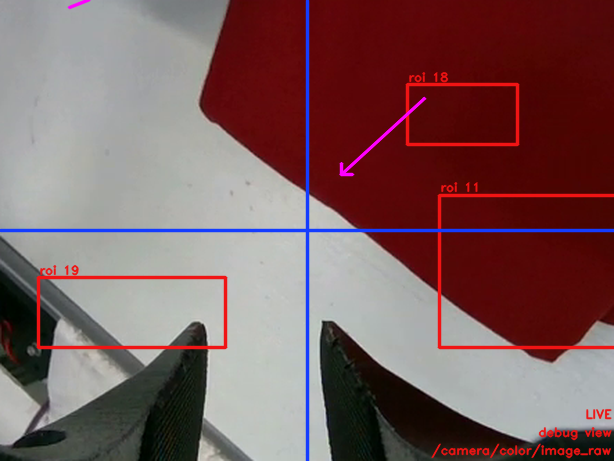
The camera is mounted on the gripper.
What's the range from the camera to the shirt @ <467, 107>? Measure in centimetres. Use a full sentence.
Looking through the camera, the shirt @ <467, 107> is about 25.9 centimeters away.
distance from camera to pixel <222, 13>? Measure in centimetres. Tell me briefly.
Pixel <222, 13> lies at roughly 33.7 centimeters from the camera.
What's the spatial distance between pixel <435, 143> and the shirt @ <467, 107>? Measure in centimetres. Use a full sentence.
As the crow flies, pixel <435, 143> to the shirt @ <467, 107> is 2.2 centimeters.
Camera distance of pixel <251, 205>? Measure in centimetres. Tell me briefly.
Pixel <251, 205> sits 35.1 centimeters from the camera.
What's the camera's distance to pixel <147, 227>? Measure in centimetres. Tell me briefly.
The z-distance from the camera to pixel <147, 227> is 40.3 centimeters.
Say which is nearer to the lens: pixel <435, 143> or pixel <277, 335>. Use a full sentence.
In this photo, of pixel <435, 143> and pixel <277, 335>, the one closer to the camera is pixel <435, 143>.
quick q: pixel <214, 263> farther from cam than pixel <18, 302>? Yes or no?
no
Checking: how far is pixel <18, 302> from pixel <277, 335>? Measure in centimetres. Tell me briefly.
The distance separating pixel <18, 302> and pixel <277, 335> is roughly 28.2 centimeters.
